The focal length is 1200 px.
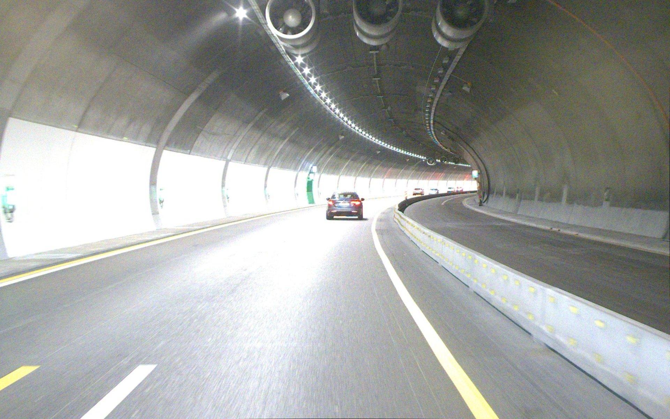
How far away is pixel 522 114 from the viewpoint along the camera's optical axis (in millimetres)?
62027

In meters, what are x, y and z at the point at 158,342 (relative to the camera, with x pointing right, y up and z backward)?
(-1.69, -1.32, -11.59)

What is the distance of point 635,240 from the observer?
111ft

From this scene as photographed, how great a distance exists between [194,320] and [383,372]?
4267mm

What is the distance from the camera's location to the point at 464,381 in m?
9.44

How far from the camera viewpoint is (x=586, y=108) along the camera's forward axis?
4527 centimetres

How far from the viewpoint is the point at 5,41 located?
22214 millimetres

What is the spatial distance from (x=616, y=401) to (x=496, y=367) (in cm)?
168

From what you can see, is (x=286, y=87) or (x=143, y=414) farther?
(x=286, y=87)

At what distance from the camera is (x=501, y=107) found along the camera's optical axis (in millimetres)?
66197

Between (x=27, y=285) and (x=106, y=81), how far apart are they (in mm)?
13298

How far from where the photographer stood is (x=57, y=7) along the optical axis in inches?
916

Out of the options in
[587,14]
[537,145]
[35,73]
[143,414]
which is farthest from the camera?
[537,145]

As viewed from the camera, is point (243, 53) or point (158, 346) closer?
point (158, 346)

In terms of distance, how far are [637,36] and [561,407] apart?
2539 cm

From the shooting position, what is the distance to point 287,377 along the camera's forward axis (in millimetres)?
9630

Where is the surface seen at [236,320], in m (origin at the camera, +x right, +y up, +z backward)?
(-1.11, -1.32, -13.77)

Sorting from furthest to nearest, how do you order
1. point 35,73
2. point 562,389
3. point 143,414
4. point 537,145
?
point 537,145
point 35,73
point 562,389
point 143,414

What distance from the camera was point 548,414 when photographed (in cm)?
816

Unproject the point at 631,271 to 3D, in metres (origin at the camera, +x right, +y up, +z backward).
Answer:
(5.55, -1.23, -22.24)

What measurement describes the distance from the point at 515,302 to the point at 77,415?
7253mm

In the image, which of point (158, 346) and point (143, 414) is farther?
point (158, 346)

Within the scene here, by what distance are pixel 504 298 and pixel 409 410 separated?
7.18 meters
